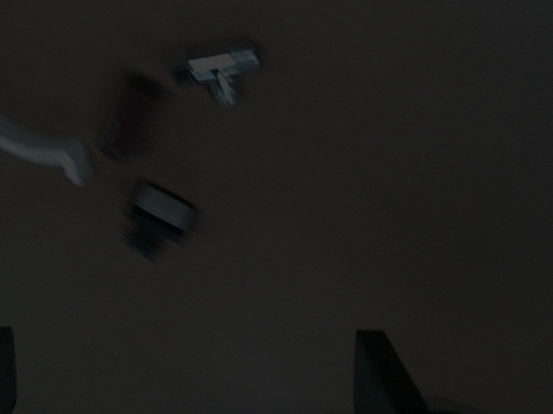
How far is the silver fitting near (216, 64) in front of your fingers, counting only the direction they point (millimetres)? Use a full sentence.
Only counting the approach direction, the silver fitting near (216, 64) is forward of the fingertip plane by 222 mm.
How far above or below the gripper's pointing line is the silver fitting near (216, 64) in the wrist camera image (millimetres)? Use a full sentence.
Measured in the wrist cam image, the silver fitting near (216, 64)'s vertical distance from the end effector's aim line is 94 mm up.
